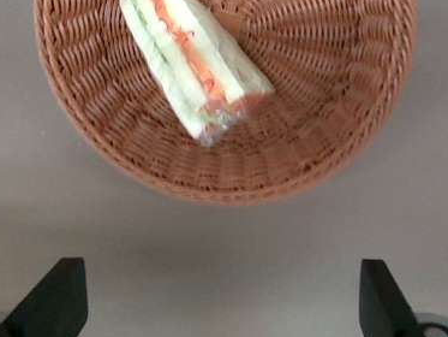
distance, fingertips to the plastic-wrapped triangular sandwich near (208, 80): 6.4 inches
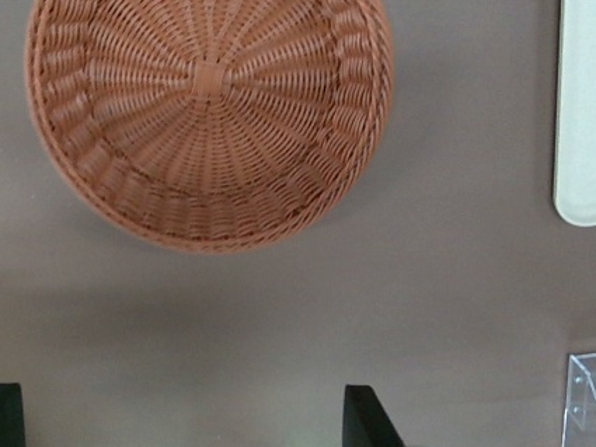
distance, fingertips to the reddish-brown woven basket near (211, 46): 14.0 inches
